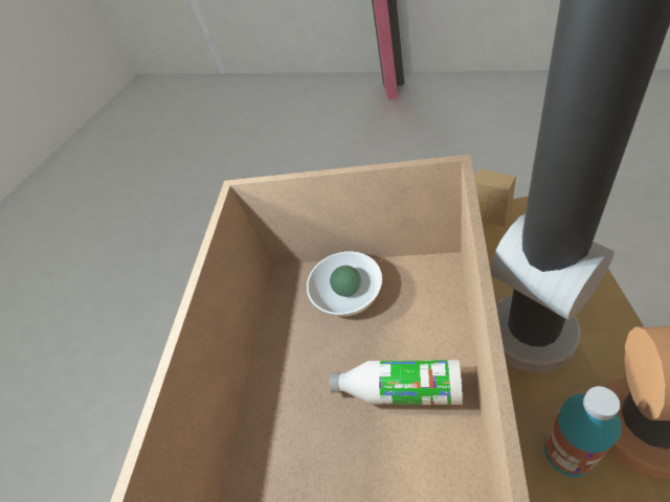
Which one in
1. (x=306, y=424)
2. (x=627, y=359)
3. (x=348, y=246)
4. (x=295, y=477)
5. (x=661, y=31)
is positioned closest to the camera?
(x=661, y=31)

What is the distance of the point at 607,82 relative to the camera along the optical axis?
1.085ft

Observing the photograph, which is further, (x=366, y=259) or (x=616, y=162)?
(x=366, y=259)

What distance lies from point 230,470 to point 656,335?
57.6cm

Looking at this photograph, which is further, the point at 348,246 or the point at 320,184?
the point at 348,246

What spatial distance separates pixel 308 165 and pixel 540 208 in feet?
7.36

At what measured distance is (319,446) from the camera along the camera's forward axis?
2.145 feet

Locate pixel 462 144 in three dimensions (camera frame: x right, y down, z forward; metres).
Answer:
(0.703, -0.588, 2.455)

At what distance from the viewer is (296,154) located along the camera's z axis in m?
2.72

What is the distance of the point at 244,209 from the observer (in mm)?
782

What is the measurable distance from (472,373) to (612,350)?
0.21m

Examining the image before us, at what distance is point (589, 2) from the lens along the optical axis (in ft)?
0.99

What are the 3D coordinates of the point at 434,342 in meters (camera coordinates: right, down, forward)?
(0.162, 0.149, 0.720)

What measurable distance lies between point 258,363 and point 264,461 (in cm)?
16.2

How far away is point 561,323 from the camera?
2.007ft

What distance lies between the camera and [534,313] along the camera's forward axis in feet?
1.93

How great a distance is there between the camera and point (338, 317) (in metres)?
0.79
